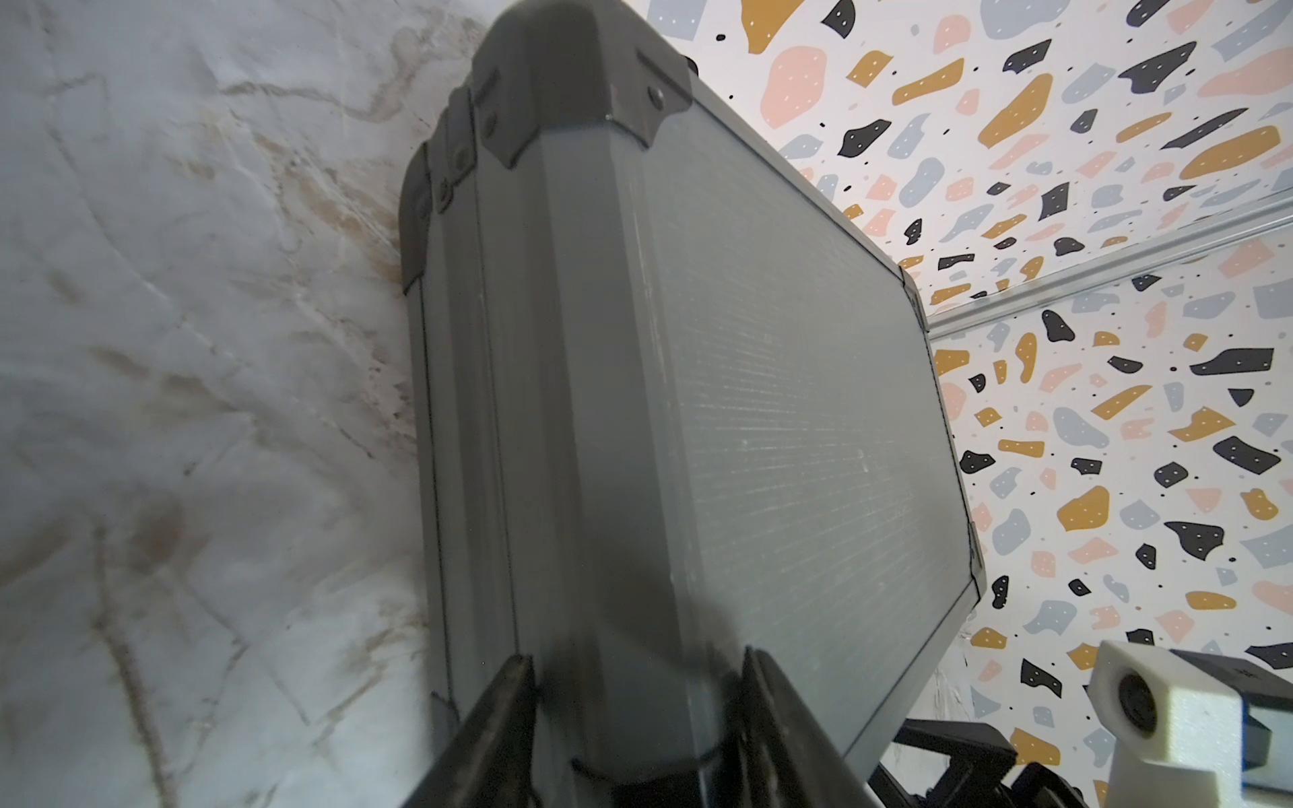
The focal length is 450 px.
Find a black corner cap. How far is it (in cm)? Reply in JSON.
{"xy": [572, 62], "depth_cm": 9.7}
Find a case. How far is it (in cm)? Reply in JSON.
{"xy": [693, 481], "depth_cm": 8.8}
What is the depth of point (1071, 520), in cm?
59.2
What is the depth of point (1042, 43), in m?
0.340
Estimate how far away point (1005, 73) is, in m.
0.361
